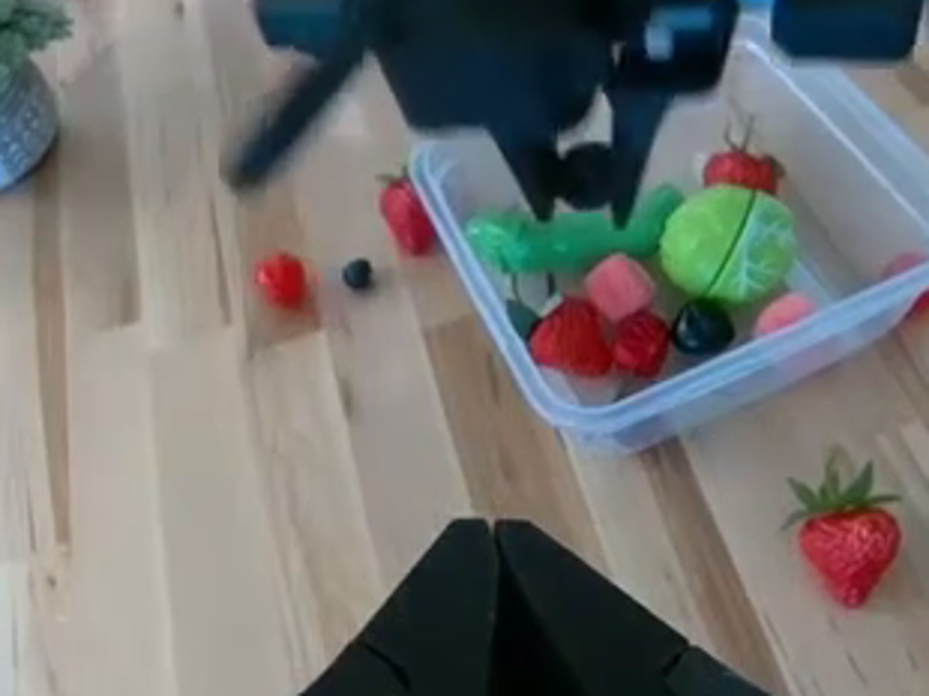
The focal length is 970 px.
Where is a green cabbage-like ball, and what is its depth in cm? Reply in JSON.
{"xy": [726, 253], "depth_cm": 39.0}
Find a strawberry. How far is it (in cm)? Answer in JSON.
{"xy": [567, 337], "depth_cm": 40.5}
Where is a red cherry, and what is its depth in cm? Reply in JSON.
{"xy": [280, 274], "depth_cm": 46.5}
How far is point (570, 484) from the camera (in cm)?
39.2
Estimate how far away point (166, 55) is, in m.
0.60
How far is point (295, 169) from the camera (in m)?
0.52
